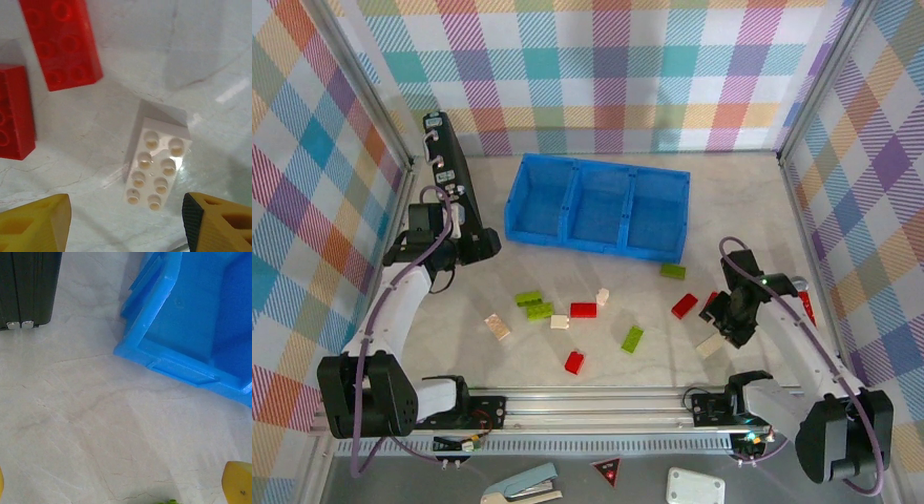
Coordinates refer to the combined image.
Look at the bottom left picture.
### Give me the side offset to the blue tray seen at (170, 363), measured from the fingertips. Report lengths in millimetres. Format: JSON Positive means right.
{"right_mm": 60}

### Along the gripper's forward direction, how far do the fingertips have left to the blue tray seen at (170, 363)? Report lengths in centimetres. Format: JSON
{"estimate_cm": 14.5}

